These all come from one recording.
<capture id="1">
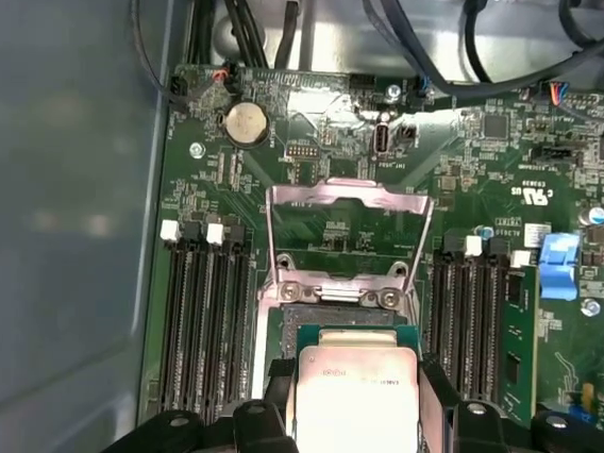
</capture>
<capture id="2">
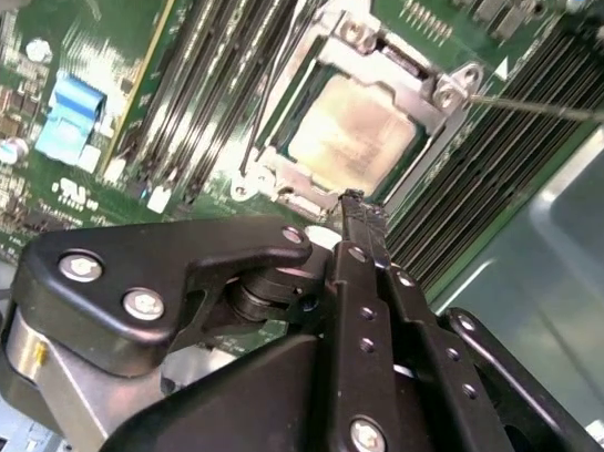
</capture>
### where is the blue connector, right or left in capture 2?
Left.

